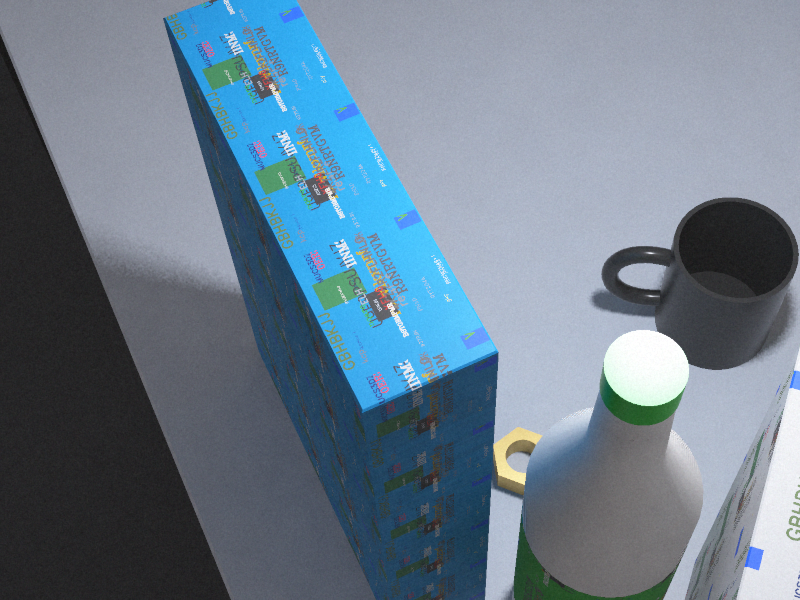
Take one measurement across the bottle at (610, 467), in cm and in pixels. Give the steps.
True size ≈ 7.3 cm
Opposite edges: (529, 459), (701, 478)
Apparent size = √((701 - 529)² + (478 - 459)²) = 173 px
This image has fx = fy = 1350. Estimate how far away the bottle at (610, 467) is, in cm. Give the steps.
Depth = focal length · true size / apparent size = 1350 · 7.3 / 173 = 57.0 cm
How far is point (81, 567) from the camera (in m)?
1.679
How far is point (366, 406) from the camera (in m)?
0.468
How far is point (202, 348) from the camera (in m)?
0.829
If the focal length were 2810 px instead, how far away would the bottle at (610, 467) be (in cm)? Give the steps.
Depth = focal length · true size / apparent size = 2810 · 7.3 / 173 = 118.6 cm
